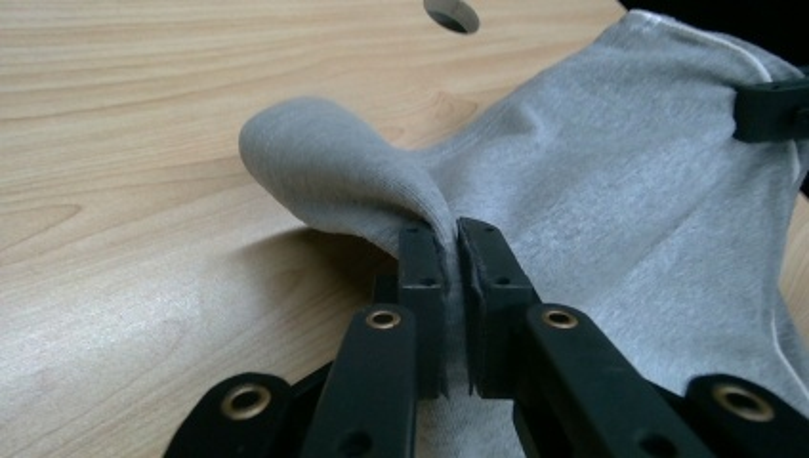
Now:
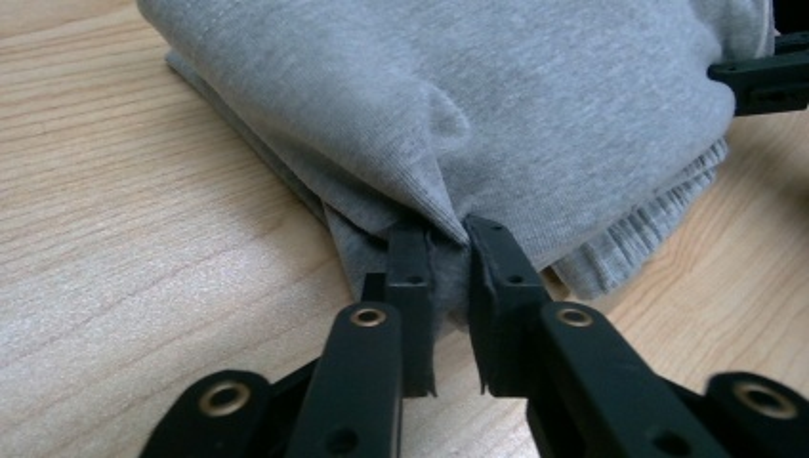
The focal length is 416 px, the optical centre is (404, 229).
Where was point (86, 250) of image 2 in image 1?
out of view
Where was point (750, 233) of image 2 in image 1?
hidden
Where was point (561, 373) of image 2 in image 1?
on the gripper
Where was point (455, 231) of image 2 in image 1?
moved
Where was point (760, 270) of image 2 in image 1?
out of view
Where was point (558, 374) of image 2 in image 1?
on the gripper
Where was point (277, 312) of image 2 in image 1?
out of view
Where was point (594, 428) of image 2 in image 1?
on the gripper
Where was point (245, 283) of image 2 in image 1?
out of view
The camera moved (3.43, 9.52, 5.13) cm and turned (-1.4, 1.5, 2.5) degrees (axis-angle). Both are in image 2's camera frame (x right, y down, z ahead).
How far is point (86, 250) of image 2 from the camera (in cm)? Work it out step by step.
Match in image 1: out of view, so can't triangulate
Depth: about 9.3 cm
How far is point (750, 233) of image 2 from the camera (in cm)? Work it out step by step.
Match in image 1: hidden, so can't triangulate
Depth: about 19.0 cm
